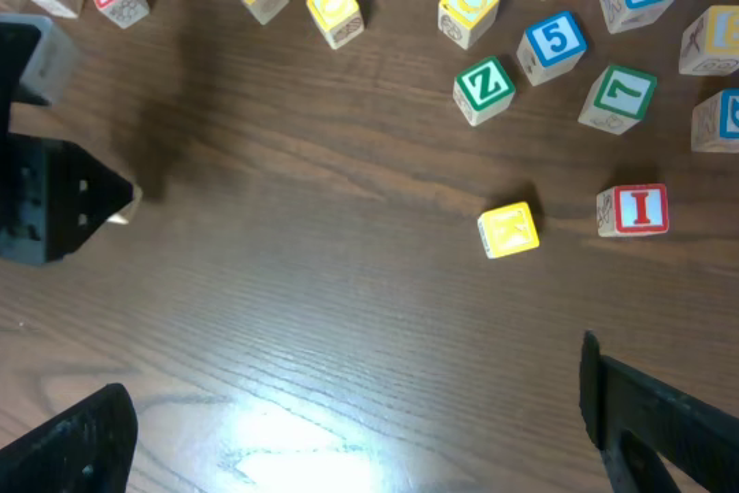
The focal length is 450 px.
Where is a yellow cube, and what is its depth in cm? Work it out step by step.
Pixel: (508, 229)
Endpoints: (480, 238), (533, 223)
Size in the image = √((533 − 480)² + (238 − 223)²) = 55 px
Real size ≈ 3.4 cm
Depth = focal length × real size ÷ size in the image = 450 × 3.4 ÷ 55 = 27.8 cm
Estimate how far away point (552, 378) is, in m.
0.30
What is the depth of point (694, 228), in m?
0.29
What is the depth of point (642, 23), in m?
0.30
